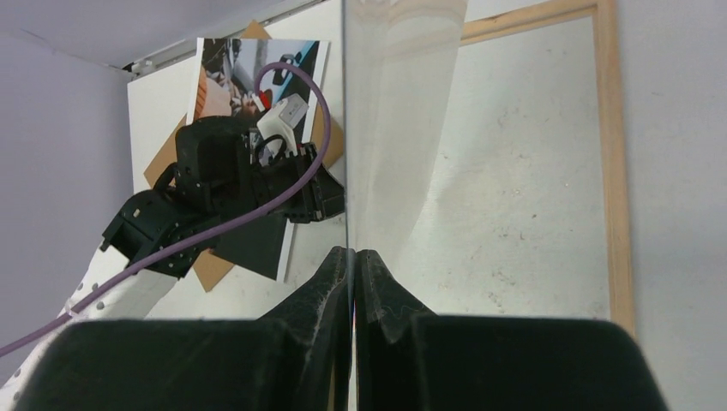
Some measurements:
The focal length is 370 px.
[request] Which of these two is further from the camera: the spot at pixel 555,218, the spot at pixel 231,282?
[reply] the spot at pixel 231,282
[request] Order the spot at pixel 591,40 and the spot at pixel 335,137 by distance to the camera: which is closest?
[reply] the spot at pixel 591,40
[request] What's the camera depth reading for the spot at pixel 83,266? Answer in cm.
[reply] 74.0 centimeters
